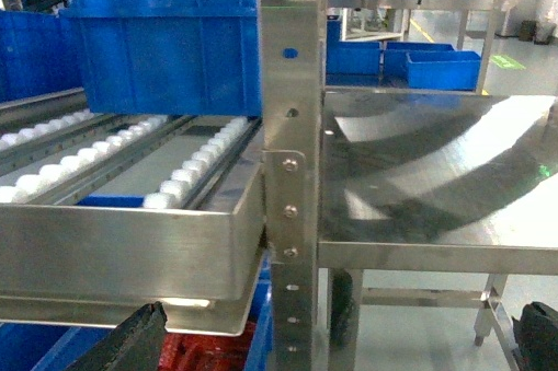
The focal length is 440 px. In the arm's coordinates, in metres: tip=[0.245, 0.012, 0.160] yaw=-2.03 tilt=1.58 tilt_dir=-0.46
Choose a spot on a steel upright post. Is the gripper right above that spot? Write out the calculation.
Steel upright post: pixel (291, 163)
Going straight down, the gripper lands: below the picture
Error right in the picture ~ -0.020 m
Error up in the picture ~ 0.295 m
Picture right, in the arm's axes = (cos(yaw), sin(yaw)) = (cos(-2.03), sin(-2.03)) = (-0.443, -0.896)
Picture up, in the arm's axes = (-sin(yaw), cos(yaw)) = (0.896, -0.443)
Move = error right * picture right + error up * picture up = -0.020 * (-0.443, -0.896) + 0.295 * (0.896, -0.443) = (0.273, -0.113) m
Target = tip + move = (0.245, 0.012) + (0.273, -0.113) = (0.518, -0.101) m
Length of the move = sqrt(0.273**2 + (-0.113)**2) = 0.295 m
Lined up (within 0.02 m)? 0.295 >= 0.02, so no
